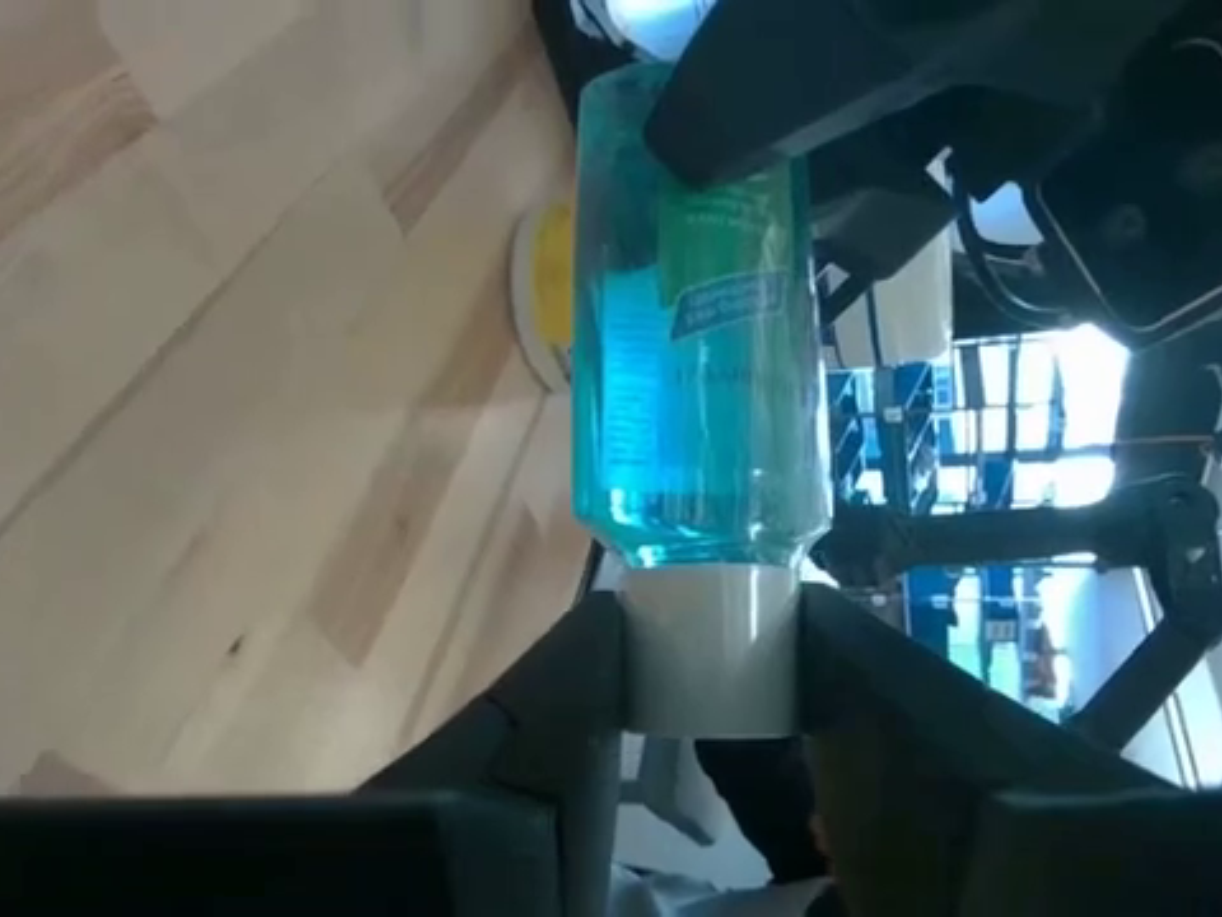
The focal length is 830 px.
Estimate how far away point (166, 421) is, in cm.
23.1
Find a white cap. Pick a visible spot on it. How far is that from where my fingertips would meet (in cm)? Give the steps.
Where the fingertips would meet: pixel (713, 610), depth ≈ 11.0 cm
White cap: pixel (711, 645), depth ≈ 9.4 cm
Forward = object depth - fingertip depth = 9.4 - 11.0 = -1.6 cm
Right of the fingertips ≈ -0.2 cm
Down from the fingertips ≈ 0.1 cm
Total distance = sqrt(forward^2 + right^2 + down^2) = sqrt((-1.6)^2 + (-0.2)^2 + 0.1^2) = 1.6 cm
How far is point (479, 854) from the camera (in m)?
0.04
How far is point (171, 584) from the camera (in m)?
0.23
